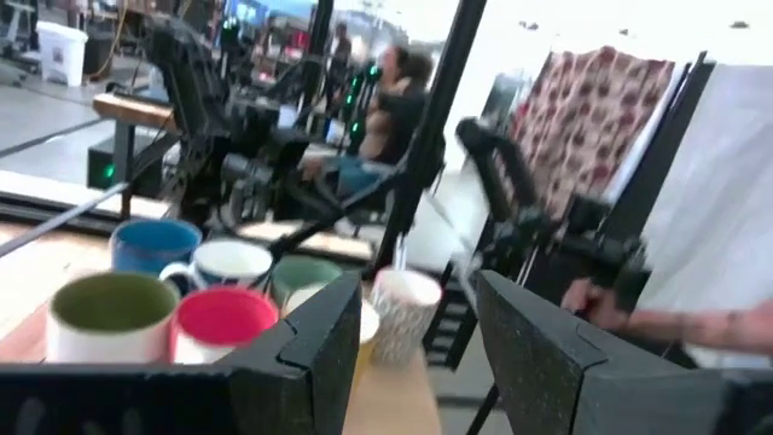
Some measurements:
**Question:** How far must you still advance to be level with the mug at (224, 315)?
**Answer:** About 22.0 cm, forward only.

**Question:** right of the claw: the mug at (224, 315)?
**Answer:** No.

